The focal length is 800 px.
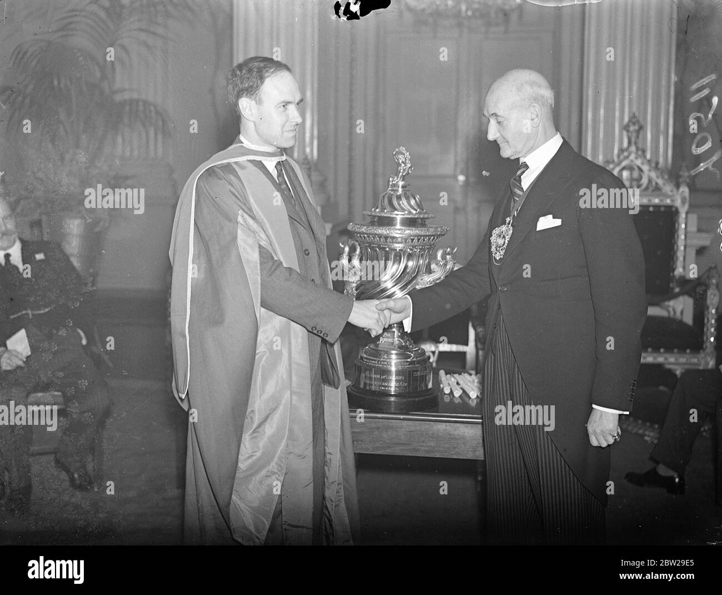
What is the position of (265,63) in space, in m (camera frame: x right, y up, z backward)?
(-0.30, 0.74, -2.53)

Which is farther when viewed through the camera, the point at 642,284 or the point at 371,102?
the point at 371,102

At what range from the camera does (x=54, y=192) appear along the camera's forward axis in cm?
569

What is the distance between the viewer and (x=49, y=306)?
3.79m

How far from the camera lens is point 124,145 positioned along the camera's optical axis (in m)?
6.10

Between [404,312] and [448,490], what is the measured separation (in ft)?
4.59

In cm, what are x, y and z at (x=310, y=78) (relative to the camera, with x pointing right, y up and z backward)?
(-34, 147, -534)

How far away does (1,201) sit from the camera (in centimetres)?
399

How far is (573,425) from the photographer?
243cm

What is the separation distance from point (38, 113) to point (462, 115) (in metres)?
3.30

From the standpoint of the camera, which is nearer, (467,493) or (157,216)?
(467,493)

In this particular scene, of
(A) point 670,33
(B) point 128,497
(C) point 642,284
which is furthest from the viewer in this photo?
(A) point 670,33

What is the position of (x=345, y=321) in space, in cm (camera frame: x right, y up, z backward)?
(-5, -8, -260)

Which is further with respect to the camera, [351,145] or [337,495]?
[351,145]

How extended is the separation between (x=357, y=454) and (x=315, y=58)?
2.70 m

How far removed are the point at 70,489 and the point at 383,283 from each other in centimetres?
180

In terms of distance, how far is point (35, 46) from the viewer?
5707mm

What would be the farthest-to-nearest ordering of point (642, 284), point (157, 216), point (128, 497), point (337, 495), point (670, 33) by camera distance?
point (157, 216) → point (670, 33) → point (128, 497) → point (337, 495) → point (642, 284)

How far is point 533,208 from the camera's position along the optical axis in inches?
96.6

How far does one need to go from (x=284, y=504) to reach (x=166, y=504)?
1.29 metres

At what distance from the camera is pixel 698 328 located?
4.63 m

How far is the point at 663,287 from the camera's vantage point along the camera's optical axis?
5016 millimetres

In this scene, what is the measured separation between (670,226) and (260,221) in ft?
11.2
